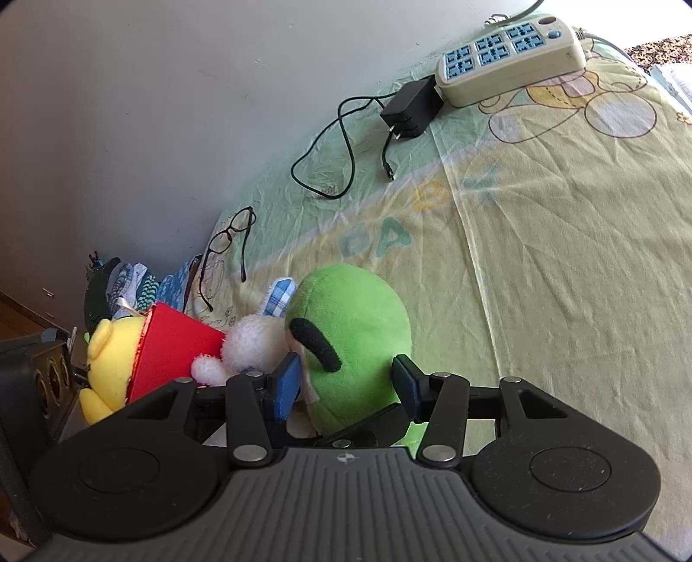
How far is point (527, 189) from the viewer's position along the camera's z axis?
0.658 ft

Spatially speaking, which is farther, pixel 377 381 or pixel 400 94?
pixel 400 94

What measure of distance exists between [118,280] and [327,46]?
0.80 meters

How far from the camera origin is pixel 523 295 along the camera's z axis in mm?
175

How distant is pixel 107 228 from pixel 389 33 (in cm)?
92.7

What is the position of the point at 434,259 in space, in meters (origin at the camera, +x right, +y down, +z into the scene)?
(0.064, -0.017, 0.234)

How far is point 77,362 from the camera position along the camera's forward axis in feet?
3.16

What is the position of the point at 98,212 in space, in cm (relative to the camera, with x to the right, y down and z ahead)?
(-73.3, -20.4, 72.4)

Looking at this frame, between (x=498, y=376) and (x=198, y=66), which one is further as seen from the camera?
(x=198, y=66)

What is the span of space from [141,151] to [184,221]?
23.6 cm

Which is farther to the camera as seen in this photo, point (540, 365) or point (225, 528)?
point (540, 365)

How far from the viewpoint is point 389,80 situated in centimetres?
43.7

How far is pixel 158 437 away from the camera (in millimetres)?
55

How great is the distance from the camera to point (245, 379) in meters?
0.09

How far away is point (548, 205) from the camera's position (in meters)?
0.18

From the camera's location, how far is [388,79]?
0.44 m

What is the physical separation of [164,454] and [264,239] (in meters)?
0.43

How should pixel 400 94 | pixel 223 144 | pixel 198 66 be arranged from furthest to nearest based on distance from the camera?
pixel 223 144, pixel 198 66, pixel 400 94

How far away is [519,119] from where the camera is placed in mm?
232

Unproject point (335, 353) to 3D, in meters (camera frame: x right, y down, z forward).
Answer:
(-0.005, 0.031, 0.136)

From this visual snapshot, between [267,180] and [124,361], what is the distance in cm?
46.0

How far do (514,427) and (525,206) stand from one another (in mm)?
182

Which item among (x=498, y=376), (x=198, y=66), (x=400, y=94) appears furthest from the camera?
(x=198, y=66)
